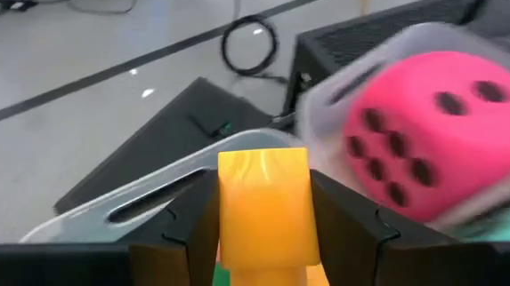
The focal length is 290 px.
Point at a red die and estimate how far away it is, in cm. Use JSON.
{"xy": [430, 126], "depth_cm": 14.2}
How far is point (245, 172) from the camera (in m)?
0.097
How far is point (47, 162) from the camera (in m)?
1.187
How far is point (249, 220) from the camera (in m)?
0.094
